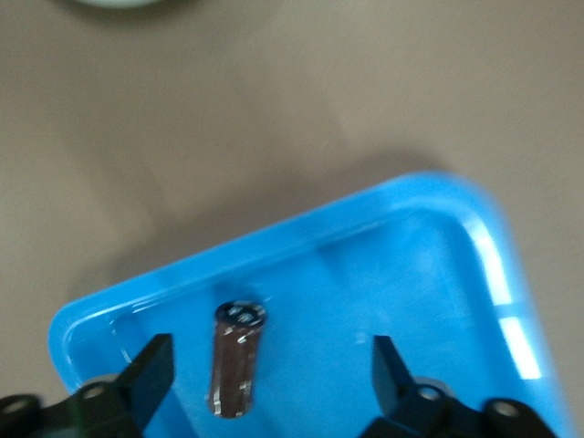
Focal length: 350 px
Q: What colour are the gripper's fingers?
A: The gripper's fingers are black.
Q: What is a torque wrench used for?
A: A torque wrench is used to tighten a nut or bolt to a set amount of turning force.
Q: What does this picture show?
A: A small dark brown cylinder with a black and silver end lies in a blue plastic tray, with two black gripper fingers reaching in from the bottom edge.
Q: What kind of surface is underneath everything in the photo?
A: It is a plain, smooth beige or greyish-brown surface.
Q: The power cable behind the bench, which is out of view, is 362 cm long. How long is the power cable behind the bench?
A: The power cable is 362 cm long.
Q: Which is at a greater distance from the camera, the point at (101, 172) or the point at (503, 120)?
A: The point at (101, 172).
